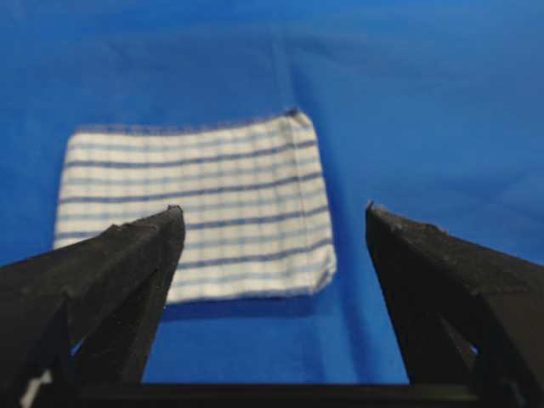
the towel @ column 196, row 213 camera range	37.1 centimetres
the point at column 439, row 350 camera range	11.4 centimetres
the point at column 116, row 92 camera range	43.0 centimetres
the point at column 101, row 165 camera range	38.7 centimetres
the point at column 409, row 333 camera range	13.0 centimetres
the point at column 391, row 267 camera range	13.3 centimetres
